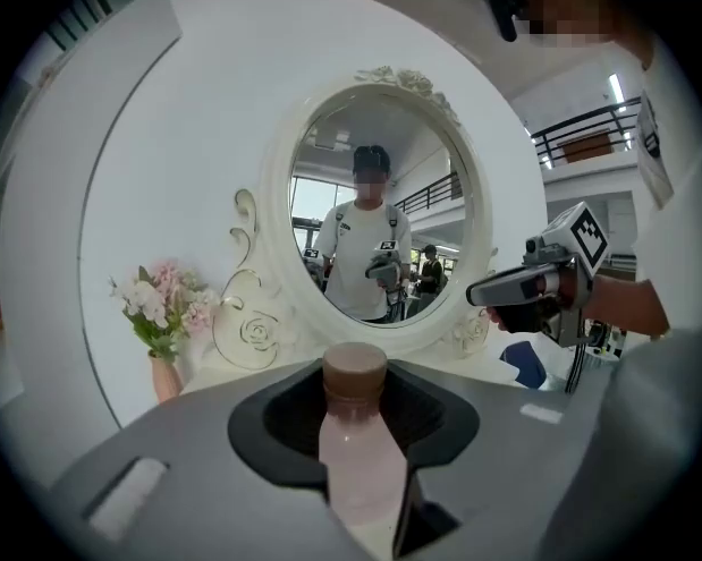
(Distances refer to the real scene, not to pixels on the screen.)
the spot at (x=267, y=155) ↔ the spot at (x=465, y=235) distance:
0.505 meters
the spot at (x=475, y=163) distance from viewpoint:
0.361 meters
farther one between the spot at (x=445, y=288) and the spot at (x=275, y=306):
The spot at (x=445, y=288)
